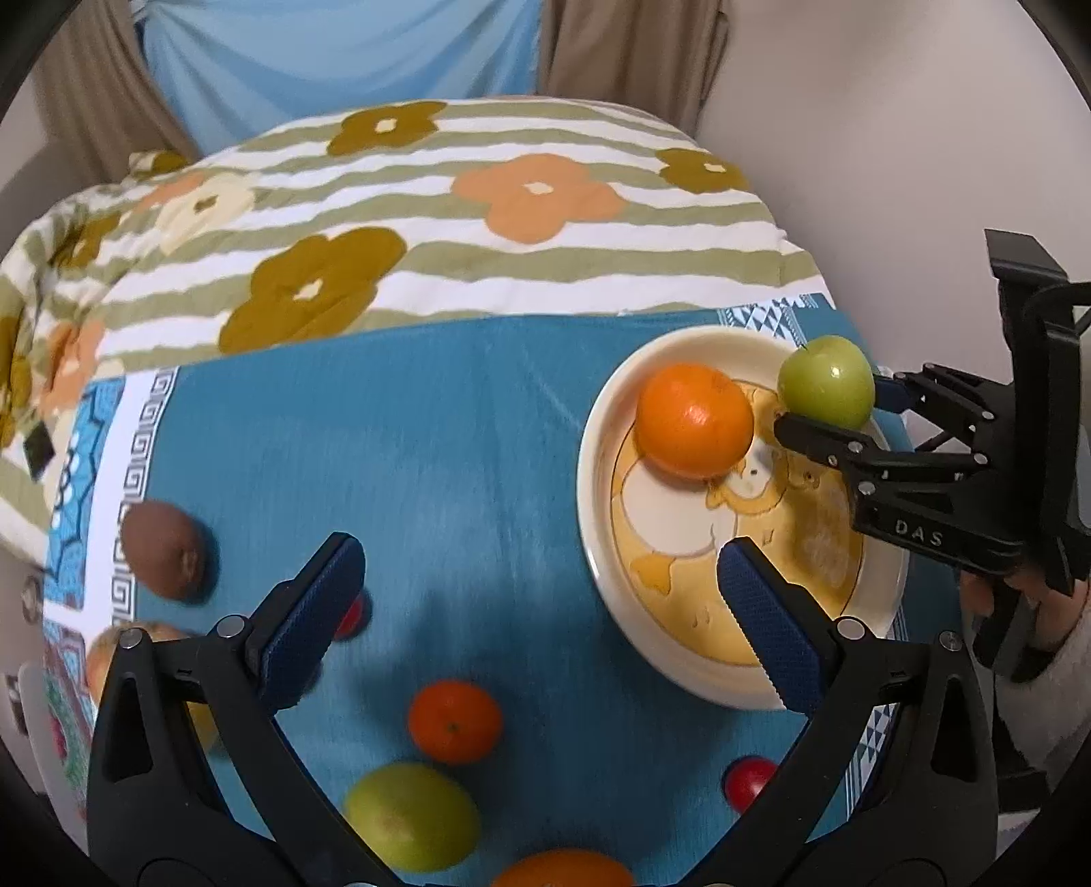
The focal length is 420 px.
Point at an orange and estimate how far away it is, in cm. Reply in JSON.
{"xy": [694, 420], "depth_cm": 17.2}
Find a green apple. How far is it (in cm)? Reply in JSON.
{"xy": [827, 383], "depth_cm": 16.5}
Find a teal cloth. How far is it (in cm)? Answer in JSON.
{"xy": [410, 444], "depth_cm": 20.4}
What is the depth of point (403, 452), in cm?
20.2
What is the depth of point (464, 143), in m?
0.70
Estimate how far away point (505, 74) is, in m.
0.93
